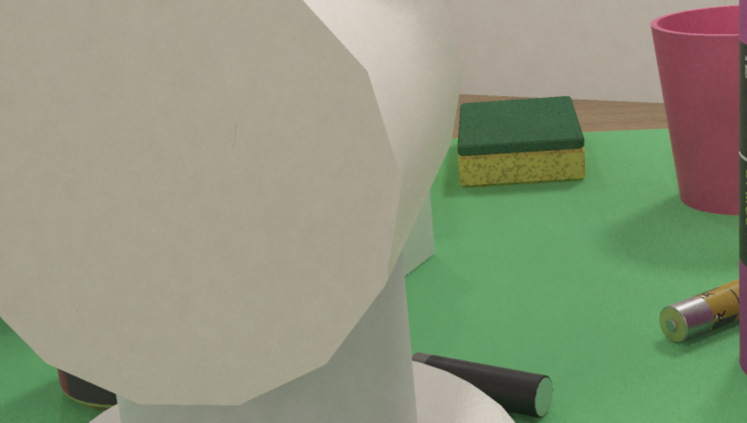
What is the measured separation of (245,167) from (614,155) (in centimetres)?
48.2

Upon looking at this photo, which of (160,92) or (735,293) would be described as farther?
(735,293)

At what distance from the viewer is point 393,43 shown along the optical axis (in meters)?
0.26

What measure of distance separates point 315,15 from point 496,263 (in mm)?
327

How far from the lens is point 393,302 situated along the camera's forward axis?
29.8 cm

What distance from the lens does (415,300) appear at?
0.51m

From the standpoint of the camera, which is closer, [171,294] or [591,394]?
[171,294]

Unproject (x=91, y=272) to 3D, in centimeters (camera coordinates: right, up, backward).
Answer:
(-6.0, -1.3, -25.7)

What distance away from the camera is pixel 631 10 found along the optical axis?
4.02 meters

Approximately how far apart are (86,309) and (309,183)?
58 mm

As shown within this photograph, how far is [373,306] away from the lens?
0.29 metres

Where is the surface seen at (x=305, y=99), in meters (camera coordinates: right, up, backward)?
(-0.013, 0.022, -0.237)

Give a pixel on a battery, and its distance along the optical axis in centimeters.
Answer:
(701, 313), 44.6 centimeters

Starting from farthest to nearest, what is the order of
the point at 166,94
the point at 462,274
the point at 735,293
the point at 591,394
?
1. the point at 462,274
2. the point at 735,293
3. the point at 591,394
4. the point at 166,94

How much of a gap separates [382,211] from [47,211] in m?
0.07

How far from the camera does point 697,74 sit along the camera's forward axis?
21.96 inches

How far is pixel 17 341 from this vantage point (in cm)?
50.9

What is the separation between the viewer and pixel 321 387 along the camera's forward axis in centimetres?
28.3
